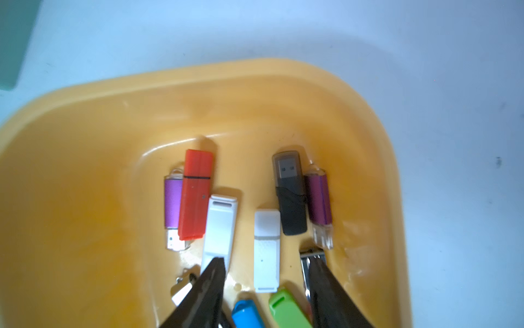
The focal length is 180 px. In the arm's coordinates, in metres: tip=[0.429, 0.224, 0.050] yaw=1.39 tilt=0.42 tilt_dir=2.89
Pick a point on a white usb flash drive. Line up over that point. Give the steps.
White usb flash drive: at (266, 249)
Where the gripper would land: (261, 241)
Offset right in the image ≈ 0.004 m
Offset up in the image ≈ -0.005 m
Image right, in the arm's axes = (cos(yaw), sin(yaw)) = (cos(1.39), sin(1.39)) = (0.180, 0.984)
Image up, in the arm's axes = (-sin(yaw), cos(yaw)) = (-0.984, 0.180)
Move = offset right × image right + offset up × image up = 0.004 × (0.180, 0.984) + (-0.005) × (-0.984, 0.180) = (0.006, 0.003) m
Target = tip + move = (0.429, 0.224) + (0.006, 0.003) = (0.435, 0.227) m
Distance to move = √(0.006² + 0.003²) = 0.007 m
Lined up to begin with (within 0.02 m)? 0.007 < 0.02, so yes
